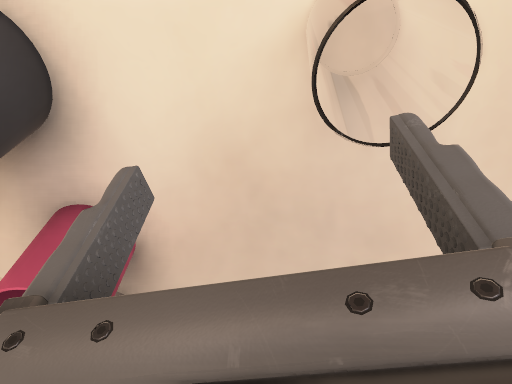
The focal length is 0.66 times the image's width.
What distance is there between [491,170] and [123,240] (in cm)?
27.3

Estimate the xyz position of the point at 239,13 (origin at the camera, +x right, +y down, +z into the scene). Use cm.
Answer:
(-1.0, -10.9, 20.9)

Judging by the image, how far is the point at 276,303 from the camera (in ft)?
0.211

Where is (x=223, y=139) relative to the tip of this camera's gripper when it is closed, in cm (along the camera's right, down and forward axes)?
(-2.7, -2.6, 10.6)

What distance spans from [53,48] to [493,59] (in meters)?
0.285

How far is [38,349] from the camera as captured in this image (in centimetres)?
6.9

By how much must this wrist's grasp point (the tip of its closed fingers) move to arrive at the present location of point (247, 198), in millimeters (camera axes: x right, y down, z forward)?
(-10, 20, 139)

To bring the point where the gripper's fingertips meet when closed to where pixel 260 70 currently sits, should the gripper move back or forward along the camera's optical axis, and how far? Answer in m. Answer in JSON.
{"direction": "forward", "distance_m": 0.075}

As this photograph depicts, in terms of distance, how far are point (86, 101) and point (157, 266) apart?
0.175m

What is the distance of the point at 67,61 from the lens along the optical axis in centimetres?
23.0

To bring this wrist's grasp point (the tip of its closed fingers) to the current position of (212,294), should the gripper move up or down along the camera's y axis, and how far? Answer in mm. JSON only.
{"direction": "down", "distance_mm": 35}

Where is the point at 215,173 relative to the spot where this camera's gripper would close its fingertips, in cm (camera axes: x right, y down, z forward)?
(-3.5, -0.1, 12.5)

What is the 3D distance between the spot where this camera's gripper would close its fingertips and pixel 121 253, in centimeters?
6.9

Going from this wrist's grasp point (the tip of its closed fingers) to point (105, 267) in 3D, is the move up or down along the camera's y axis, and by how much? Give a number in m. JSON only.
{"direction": "down", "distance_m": 0.041}

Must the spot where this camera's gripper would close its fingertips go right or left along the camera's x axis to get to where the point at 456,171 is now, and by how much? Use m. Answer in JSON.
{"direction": "right", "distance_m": 0.057}

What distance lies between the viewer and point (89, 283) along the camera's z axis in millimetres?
112

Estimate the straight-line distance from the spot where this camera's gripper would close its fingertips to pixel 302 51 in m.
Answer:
0.105

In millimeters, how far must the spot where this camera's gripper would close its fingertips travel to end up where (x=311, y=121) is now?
109

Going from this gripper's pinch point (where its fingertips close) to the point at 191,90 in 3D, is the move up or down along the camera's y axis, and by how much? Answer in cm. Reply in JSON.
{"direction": "up", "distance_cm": 5.6}

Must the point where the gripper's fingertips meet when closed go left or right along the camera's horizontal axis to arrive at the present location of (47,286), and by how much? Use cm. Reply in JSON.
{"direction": "left", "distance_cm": 6.4}
